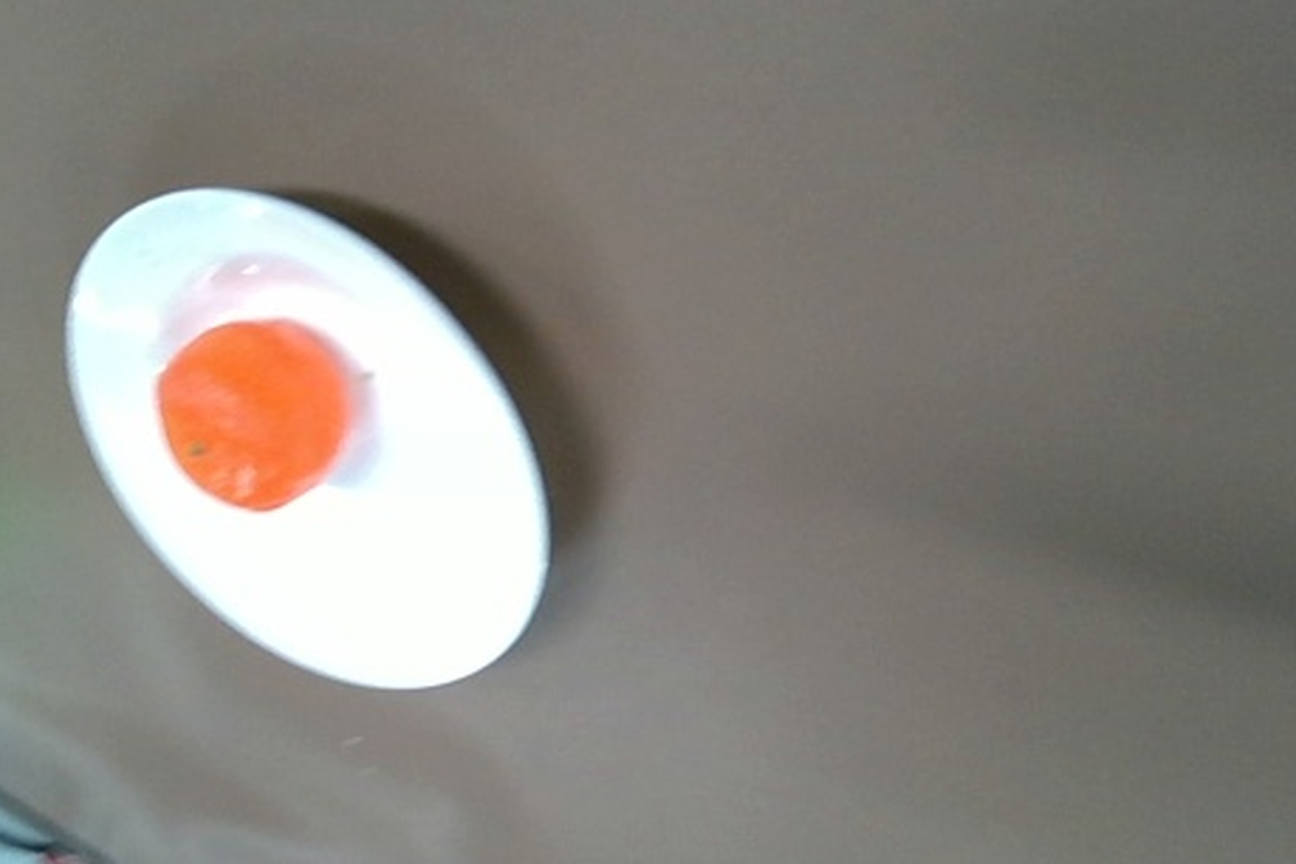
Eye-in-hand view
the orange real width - 0.07 metres
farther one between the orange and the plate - The plate
